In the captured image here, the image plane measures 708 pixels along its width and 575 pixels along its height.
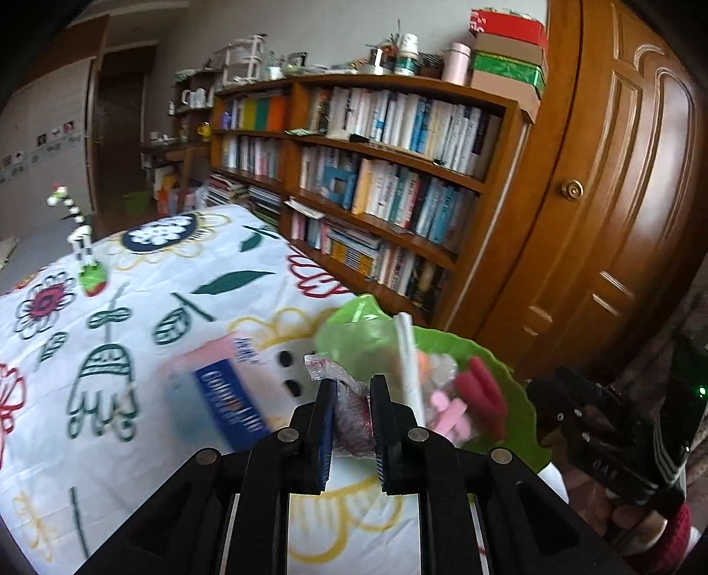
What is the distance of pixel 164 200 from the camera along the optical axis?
1948 mm

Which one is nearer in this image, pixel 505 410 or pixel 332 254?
pixel 505 410

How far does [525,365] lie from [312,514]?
107.4cm

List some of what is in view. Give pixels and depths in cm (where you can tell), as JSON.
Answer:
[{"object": "striped giraffe toy", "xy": [80, 232]}, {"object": "crinkly clear plastic packet", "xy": [349, 411]}, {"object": "white flowered cover", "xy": [132, 310], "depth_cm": 25.0}]

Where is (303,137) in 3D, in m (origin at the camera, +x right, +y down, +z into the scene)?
(-0.201, -0.662, 0.870)

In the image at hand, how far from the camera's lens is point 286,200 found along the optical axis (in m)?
1.08

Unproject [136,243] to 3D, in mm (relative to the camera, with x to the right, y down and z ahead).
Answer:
(-376, -117, 343)

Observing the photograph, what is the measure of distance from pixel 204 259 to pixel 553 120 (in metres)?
0.99

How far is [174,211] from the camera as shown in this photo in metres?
1.95

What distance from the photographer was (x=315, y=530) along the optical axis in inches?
5.85

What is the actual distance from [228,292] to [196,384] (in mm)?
171

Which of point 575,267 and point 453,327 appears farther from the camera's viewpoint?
point 453,327

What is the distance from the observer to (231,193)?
4.213 feet

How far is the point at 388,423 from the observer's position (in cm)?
8.6

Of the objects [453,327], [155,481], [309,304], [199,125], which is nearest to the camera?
[155,481]

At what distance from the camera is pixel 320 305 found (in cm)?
32.9

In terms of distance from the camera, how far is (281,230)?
1.21 meters

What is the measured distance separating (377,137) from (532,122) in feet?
1.72
